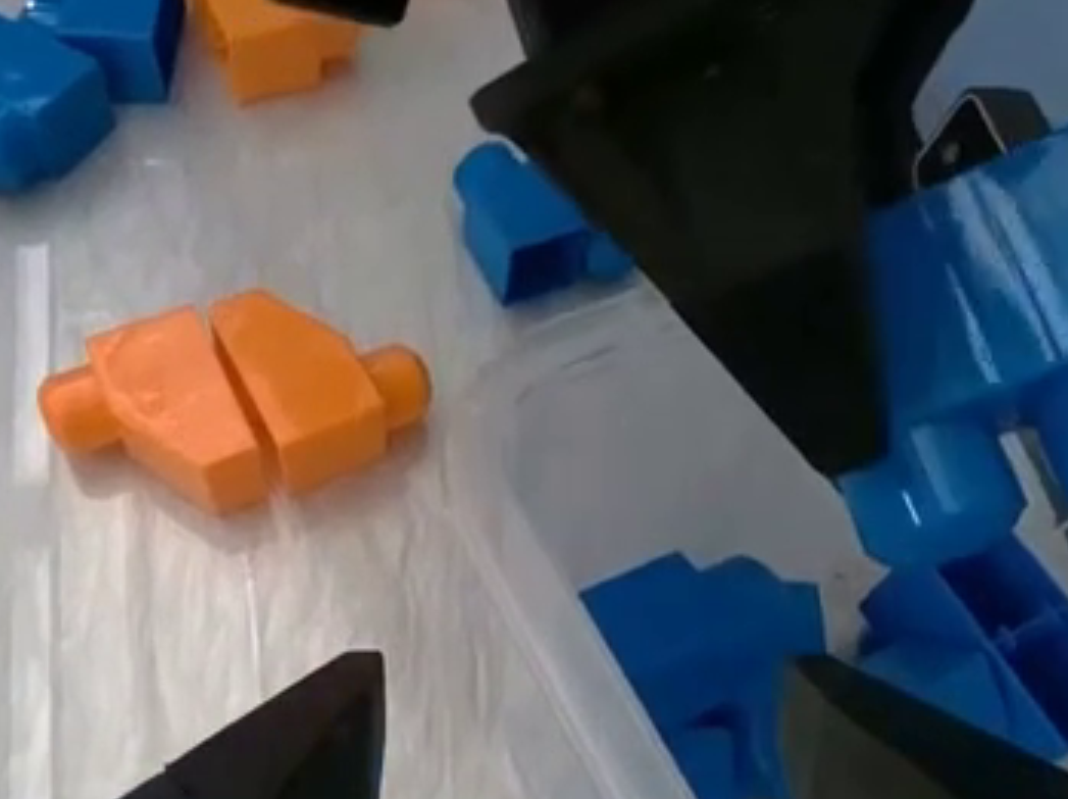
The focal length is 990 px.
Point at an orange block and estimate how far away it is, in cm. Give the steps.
Position in the image: (280, 44)
Endpoints: (209, 36), (356, 36)
Span in pixels = 356 - 209 = 147 px
True span ≈ 6.0 cm
Depth = focal length × true span / span in pixels = 990 × 6.0 / 147 = 40.4 cm
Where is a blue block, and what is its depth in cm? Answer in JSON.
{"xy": [1048, 295], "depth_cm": 14.3}
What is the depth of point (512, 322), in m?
0.375
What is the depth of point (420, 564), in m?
0.328
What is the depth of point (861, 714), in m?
0.087
